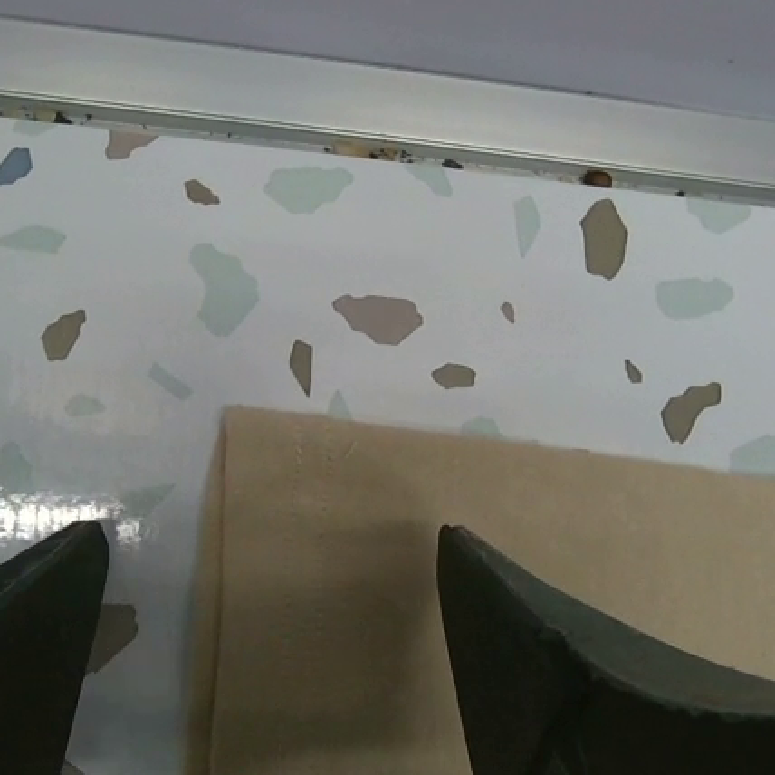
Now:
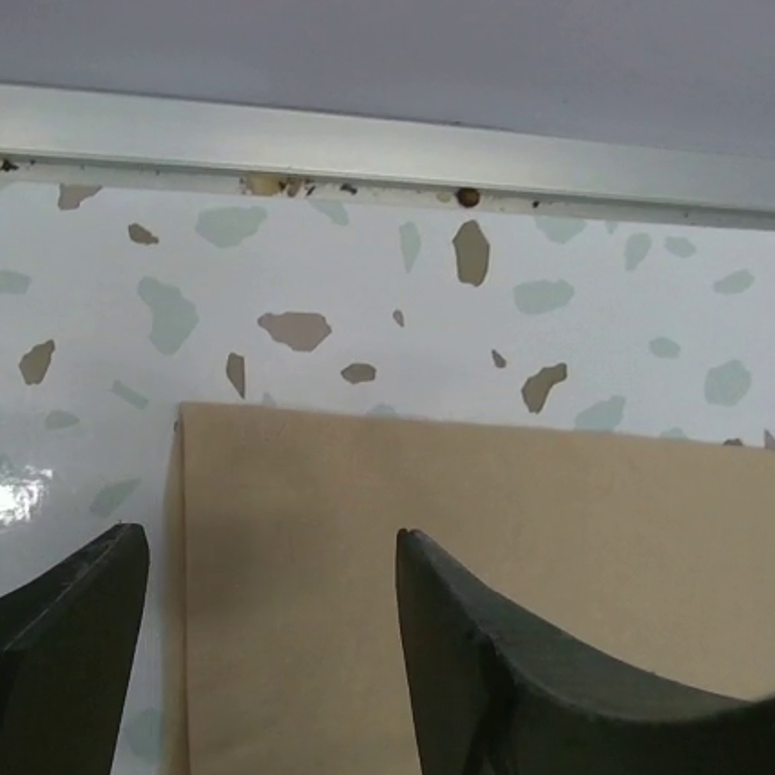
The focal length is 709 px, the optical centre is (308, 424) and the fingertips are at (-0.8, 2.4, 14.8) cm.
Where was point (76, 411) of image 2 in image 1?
[104, 397]
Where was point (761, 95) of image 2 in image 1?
out of view
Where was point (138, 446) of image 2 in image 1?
[174, 445]
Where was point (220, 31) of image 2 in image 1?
out of view
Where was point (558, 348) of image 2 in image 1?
[711, 363]
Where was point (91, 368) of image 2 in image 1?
[126, 346]
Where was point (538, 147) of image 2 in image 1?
[691, 124]
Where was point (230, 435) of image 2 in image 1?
[284, 446]
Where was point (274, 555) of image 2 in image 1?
[329, 605]
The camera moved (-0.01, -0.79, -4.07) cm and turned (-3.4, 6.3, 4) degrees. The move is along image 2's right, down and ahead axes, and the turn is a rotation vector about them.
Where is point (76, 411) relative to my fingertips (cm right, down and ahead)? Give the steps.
Match in image 1: (104, 397)
Lens distortion: small
Corrected for the turn = (104, 397) rotated by (3.4, -6.3, -4) degrees = (13, 371)
Disparity in x = 13 - 76 = -63 px
Pixels from centre = 13 - 308 = -295 px
Depth = (focal length · move right - pixels from centre · move ahead) / disparity = (709 · (-0.01) - (-295) · (-4.07)) / (-63) = (-7.09 - 1200.65) / (-63) = -1207.74 / (-63) = 19.2 cm
Right of the camera = (x - centre x) · depth / focal length = (76 - 308) · 19.2 / 709 = -6.3 cm
Down from the camera = (y - centre y) · depth / focal length = (411 - 424) · 19.2 / 709 = -0.4 cm
Offset = (right, down, depth) - fingertips = (-6.3, -0.4, 19.2) - (-0.8, 2.4, 14.8) = (-5.5, -2.8, 4.4) cm
Between the fingers? no
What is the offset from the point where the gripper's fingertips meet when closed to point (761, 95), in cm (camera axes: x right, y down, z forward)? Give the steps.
Match in image 1: out of view, so can't triangulate
Depth ≈ 23.1 cm
Right of the camera ≈ 15.0 cm
Down from the camera ≈ -10.9 cm
Offset = (right, down, depth) - fingertips = (15.0, -10.9, 23.1) - (-0.8, 2.4, 14.8) = (15.8, -13.3, 8.3) cm
Between the fingers? no
